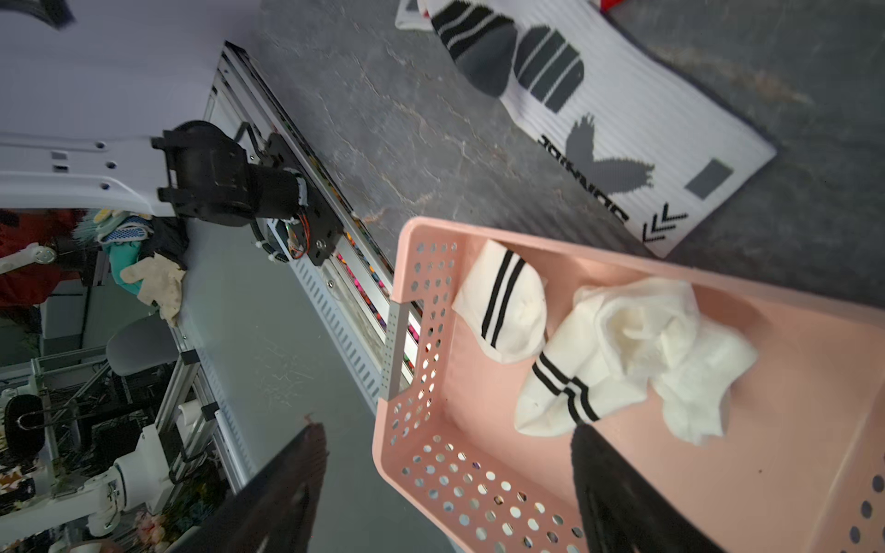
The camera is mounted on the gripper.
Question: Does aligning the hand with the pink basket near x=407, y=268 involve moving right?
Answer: No.

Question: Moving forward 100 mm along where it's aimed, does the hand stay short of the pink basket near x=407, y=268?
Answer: Yes.

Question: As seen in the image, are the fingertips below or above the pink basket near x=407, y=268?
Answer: Below.

